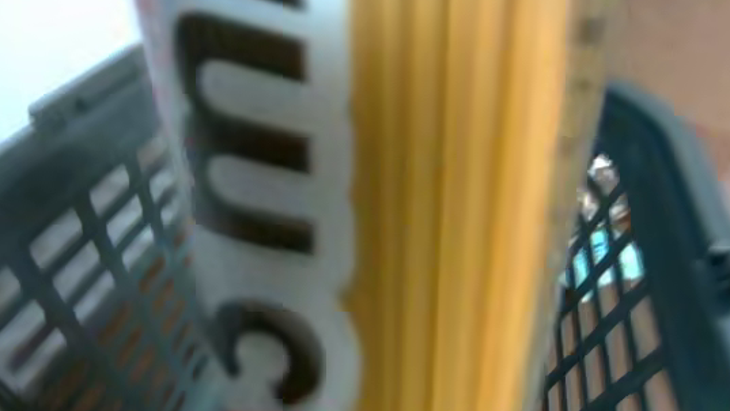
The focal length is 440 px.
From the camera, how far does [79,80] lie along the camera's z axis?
229mm

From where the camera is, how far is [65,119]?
20.8 cm

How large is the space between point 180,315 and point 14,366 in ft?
0.36

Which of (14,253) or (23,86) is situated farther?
(23,86)

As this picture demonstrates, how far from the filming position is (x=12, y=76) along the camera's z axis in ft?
1.01

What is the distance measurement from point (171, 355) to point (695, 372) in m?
0.29

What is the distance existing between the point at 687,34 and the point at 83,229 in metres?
0.89

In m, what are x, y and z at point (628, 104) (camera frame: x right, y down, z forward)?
(0.152, -0.058, 0.251)

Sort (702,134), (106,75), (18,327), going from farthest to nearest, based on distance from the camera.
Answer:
(702,134), (106,75), (18,327)

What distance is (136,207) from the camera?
0.25m

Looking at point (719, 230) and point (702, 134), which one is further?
point (702, 134)

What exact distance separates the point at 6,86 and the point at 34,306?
0.19 metres

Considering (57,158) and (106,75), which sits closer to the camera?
(57,158)

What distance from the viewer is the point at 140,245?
0.26m

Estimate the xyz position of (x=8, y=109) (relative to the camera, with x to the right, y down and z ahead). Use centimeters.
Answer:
(-25.1, -6.8, 31.3)

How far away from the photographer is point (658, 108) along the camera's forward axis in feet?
0.82

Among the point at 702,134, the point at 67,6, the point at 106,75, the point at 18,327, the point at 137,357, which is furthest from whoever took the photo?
the point at 702,134

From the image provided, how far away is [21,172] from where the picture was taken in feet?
0.62

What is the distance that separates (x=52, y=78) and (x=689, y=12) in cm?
87.3

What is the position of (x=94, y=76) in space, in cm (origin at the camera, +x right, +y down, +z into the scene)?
(-14.3, -6.8, 23.4)

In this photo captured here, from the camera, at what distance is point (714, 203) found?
0.19m

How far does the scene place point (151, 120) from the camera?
25.1 cm

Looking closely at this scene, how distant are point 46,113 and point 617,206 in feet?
0.96
